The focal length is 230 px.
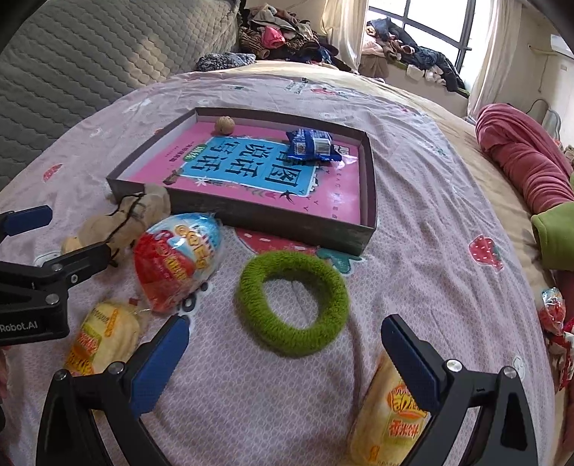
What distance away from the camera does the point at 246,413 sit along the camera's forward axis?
4.07 inches

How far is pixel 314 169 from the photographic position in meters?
0.291

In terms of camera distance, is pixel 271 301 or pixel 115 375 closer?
pixel 115 375

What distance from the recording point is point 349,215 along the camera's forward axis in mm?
234

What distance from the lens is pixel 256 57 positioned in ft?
4.245

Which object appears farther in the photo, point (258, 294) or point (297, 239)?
point (297, 239)

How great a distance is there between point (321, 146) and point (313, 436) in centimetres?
30.0

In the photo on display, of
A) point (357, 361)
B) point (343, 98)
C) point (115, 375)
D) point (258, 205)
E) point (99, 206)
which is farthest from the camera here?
point (343, 98)

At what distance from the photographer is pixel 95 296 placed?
141mm

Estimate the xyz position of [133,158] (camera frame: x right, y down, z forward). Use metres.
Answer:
(-0.207, -0.105, 0.253)

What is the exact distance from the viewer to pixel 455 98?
1.816m

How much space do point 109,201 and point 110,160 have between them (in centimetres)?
12.0

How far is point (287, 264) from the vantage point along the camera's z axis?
0.557ft

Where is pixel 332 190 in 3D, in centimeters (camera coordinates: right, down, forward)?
(5.2, -5.0, 26.3)

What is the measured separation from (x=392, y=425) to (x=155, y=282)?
166mm

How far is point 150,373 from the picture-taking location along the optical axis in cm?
6.4

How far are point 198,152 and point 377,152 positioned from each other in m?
0.277

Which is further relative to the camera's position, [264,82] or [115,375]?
[264,82]

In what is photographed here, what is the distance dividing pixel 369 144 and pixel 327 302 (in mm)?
251

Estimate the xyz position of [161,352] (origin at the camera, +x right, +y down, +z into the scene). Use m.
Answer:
(-0.052, 0.049, 0.077)

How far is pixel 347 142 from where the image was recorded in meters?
0.349

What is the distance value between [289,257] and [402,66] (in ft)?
9.181

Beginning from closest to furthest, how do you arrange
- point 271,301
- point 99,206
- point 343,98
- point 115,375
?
point 115,375 < point 271,301 < point 99,206 < point 343,98
